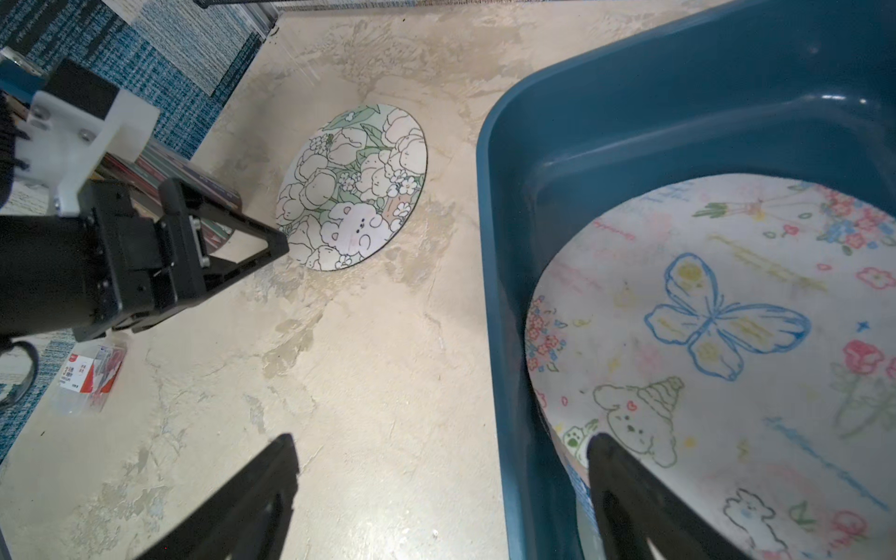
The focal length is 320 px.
- Mirror this picture across its horizontal midline: is the butterfly coaster at (726, 315) now left or right of centre?
= right
- Would the horizontal pixel coordinate of the centre be larger than that of the storage box at (631, 97)?
= no
